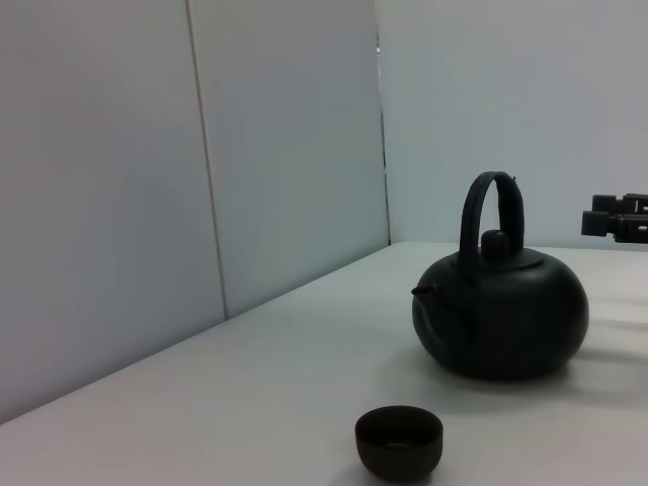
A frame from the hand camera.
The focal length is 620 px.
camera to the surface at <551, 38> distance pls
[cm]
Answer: Relative to the camera, the surface at <551, 38> sits at a depth of 80.7 cm.
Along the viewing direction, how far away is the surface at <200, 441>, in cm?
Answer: The camera sees the surface at <200, 441> at a depth of 42.3 cm.
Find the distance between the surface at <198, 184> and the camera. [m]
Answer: Looking through the camera, the surface at <198, 184> is about 0.636 m away.
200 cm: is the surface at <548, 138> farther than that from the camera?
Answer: Nope
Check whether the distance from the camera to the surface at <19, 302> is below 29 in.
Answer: Yep
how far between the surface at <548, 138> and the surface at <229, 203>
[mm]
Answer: The estimated distance from the surface at <229, 203> to the surface at <548, 138> is 451 mm.
